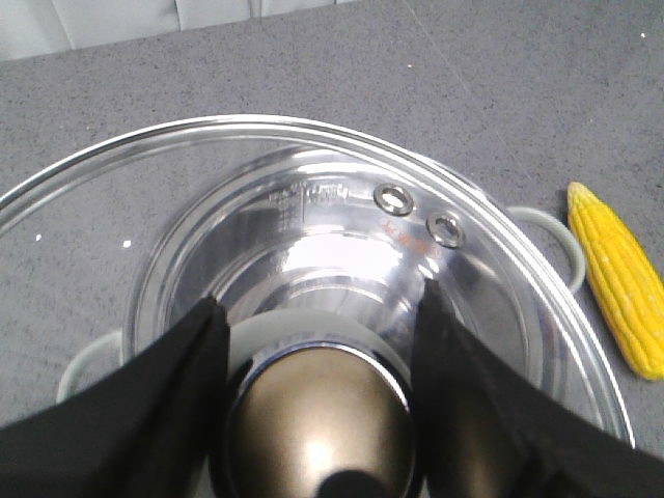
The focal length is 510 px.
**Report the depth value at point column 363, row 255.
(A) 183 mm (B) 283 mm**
A

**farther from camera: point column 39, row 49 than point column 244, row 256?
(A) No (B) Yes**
B

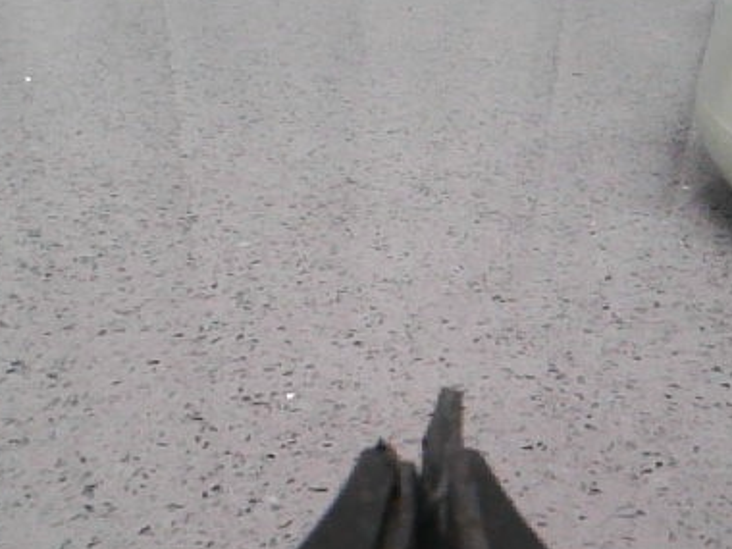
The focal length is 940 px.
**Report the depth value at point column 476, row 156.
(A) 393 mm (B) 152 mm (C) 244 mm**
A

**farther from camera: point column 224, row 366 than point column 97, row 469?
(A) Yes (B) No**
A

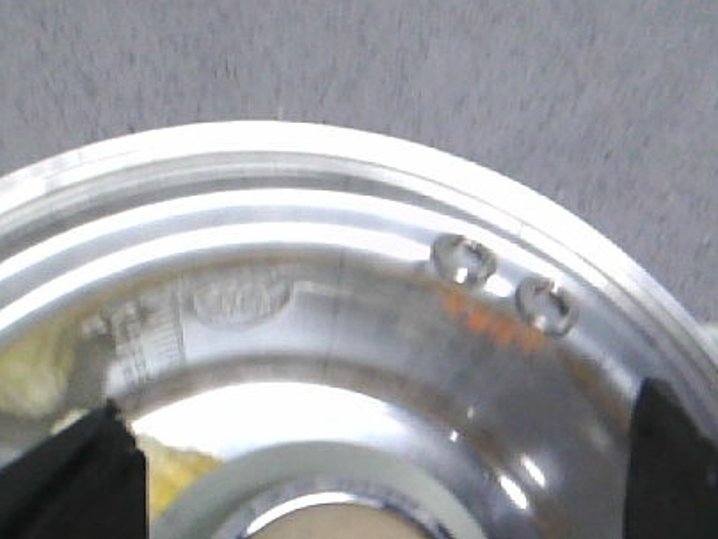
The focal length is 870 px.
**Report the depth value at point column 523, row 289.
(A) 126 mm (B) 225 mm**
B

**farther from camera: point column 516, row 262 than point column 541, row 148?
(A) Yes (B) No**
B

